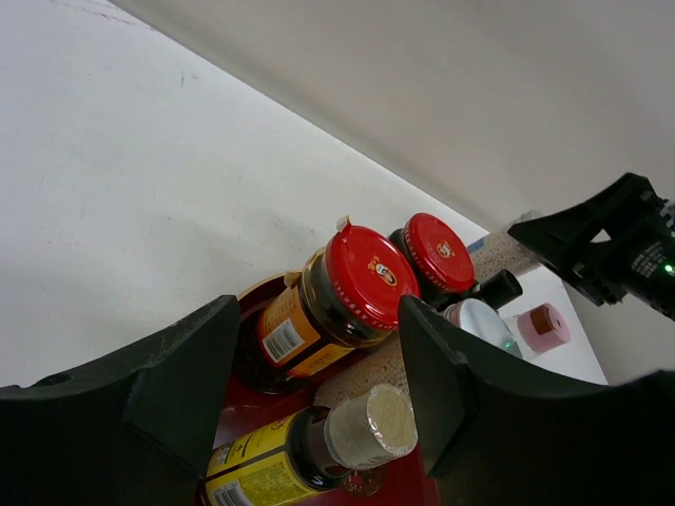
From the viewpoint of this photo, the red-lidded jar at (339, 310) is 22.2 centimetres away.
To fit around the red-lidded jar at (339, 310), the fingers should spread 5.5 centimetres.
